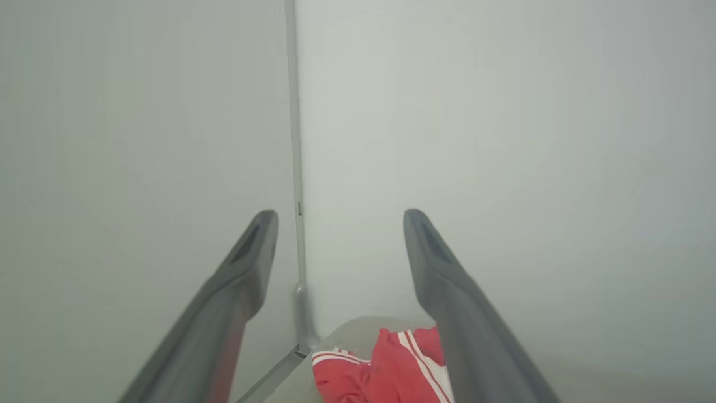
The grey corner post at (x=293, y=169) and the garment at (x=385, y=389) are 582 millimeters apart.
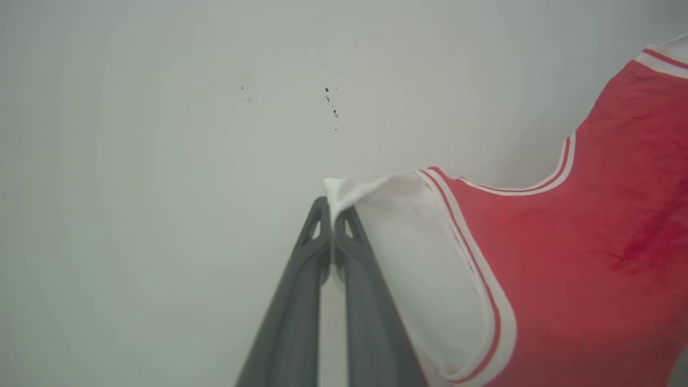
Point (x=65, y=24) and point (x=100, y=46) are 49 millimeters apart.
